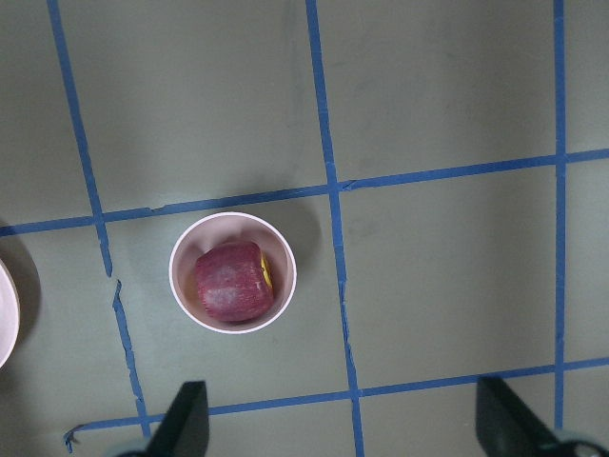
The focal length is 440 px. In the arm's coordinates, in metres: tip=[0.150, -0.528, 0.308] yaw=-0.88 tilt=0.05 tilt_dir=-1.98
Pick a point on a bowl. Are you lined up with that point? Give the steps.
Bowl: pixel (212, 230)
Going straight down, the gripper lands at: (313, 241)
Offset right in the image ≈ -0.104 m
Offset up in the image ≈ 0.014 m
Image right, in the arm's axes = (cos(yaw), sin(yaw)) = (cos(-0.88), sin(-0.88)) = (0.637, -0.771)
Image up, in the arm's axes = (-sin(yaw), cos(yaw)) = (0.771, 0.637)
Move = offset right · image right + offset up · image up = -0.104 · (0.637, -0.771) + 0.014 · (0.771, 0.637) = (-0.055, 0.089) m
New position = tip + move = (0.150, -0.528) + (-0.055, 0.089) = (0.095, -0.439) m
Distance to move = √((-0.055)² + 0.089²) = 0.105 m
Lined up (within 0.02 m)? 0.105 ≥ 0.02, so no
